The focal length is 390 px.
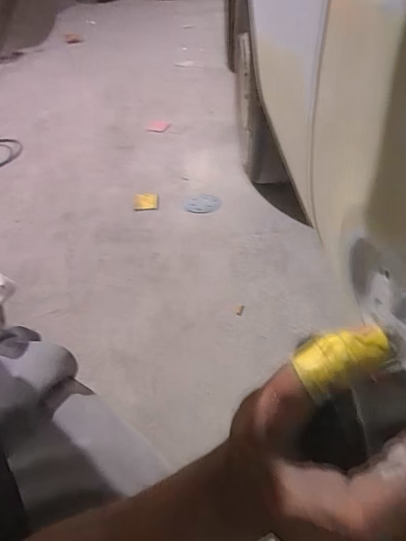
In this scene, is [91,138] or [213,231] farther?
[91,138]

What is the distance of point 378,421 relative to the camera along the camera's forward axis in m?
0.171

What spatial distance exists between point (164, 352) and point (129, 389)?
111 mm

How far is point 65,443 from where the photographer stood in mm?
399

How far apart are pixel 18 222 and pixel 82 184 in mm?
263

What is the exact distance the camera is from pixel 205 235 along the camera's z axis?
1.165 m

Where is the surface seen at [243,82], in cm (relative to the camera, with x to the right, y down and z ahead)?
(14.5, -67.4, 140.3)

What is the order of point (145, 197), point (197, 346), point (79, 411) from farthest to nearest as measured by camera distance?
point (145, 197), point (197, 346), point (79, 411)

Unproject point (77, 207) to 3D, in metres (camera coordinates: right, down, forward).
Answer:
(-0.419, -0.210, 1.308)

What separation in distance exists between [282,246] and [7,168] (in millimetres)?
1151

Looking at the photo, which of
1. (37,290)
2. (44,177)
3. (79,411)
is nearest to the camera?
(79,411)

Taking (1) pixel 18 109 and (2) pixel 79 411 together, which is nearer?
(2) pixel 79 411

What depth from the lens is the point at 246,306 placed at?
3.097 ft

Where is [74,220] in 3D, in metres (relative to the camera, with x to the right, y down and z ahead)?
(-0.408, -0.159, 1.249)

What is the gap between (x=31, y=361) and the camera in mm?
456

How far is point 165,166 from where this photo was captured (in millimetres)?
1477

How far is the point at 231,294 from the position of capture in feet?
3.199

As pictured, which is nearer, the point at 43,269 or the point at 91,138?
the point at 43,269

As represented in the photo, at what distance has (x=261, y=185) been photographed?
51.57 inches

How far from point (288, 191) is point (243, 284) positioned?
42.6cm

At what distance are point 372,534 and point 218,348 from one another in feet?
2.369

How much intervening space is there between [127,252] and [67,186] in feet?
1.581

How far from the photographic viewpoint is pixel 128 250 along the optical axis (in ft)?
3.653
